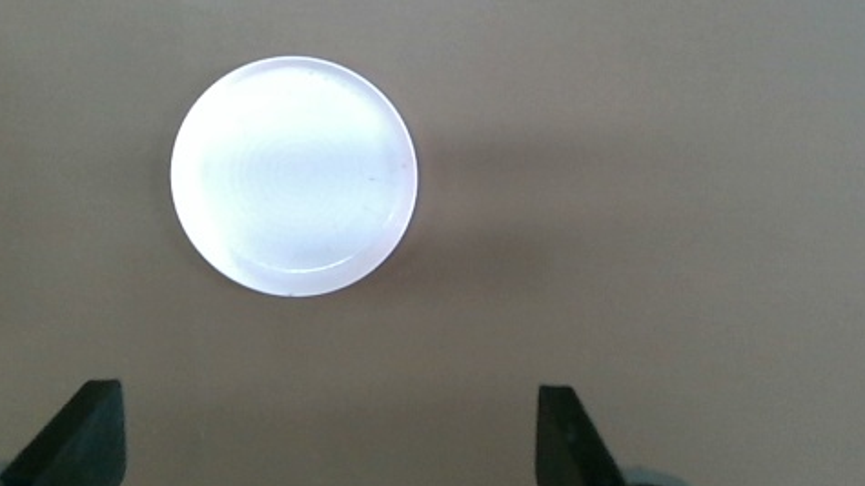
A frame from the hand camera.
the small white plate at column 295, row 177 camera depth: 21.5 inches.
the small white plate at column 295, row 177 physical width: 7.3 inches.
